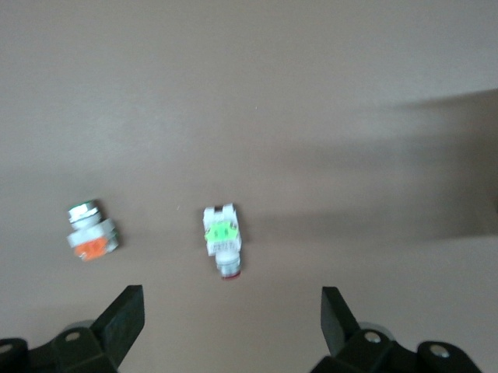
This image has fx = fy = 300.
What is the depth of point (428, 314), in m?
0.389
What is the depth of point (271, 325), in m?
0.386
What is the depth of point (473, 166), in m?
0.360
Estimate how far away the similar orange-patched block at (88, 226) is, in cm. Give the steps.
True size ≈ 6.2 cm
Edges: (78, 204), (101, 255)
Apparent size = √((101 − 78)² + (255 − 204)²) = 56 px
Distance from the camera = focal length × true size ÷ apparent size = 300 × 6.2 ÷ 56 = 33.2 cm
